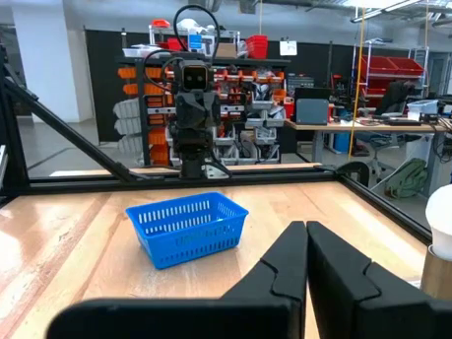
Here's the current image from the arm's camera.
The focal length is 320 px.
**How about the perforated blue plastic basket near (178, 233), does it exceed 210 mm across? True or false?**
False.

